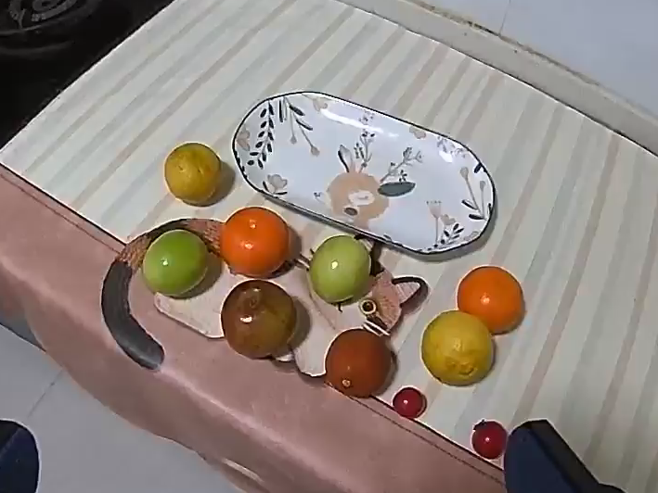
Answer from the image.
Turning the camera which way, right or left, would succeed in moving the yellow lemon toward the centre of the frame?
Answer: Right.
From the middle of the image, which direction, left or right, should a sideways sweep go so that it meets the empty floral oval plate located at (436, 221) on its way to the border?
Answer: Right.
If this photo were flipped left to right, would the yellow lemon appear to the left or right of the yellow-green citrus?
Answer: Left.
